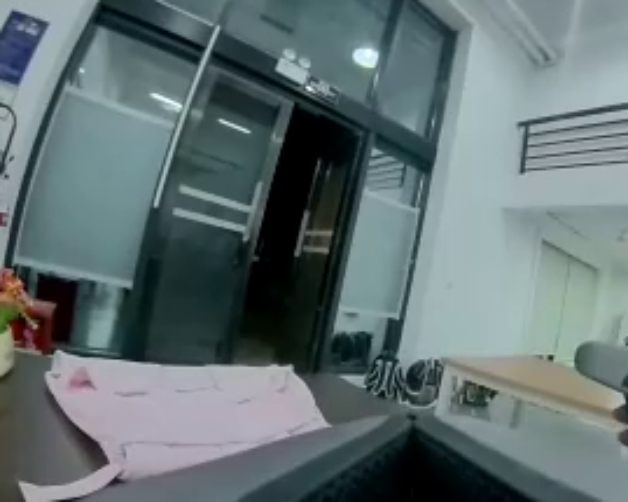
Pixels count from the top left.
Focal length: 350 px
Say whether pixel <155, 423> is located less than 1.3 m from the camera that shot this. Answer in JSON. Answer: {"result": true}
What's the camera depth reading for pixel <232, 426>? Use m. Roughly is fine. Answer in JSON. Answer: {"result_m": 0.6}
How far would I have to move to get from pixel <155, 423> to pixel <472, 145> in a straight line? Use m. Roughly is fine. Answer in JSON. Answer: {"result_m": 4.1}
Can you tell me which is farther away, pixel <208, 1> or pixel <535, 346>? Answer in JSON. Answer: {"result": "pixel <535, 346>"}
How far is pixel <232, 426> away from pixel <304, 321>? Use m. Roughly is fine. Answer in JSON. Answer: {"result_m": 2.8}
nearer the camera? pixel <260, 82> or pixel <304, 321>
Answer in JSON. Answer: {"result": "pixel <260, 82>"}
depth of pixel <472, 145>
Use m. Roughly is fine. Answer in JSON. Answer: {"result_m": 3.7}
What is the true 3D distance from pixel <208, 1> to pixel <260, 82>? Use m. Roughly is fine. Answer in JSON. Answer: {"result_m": 0.9}
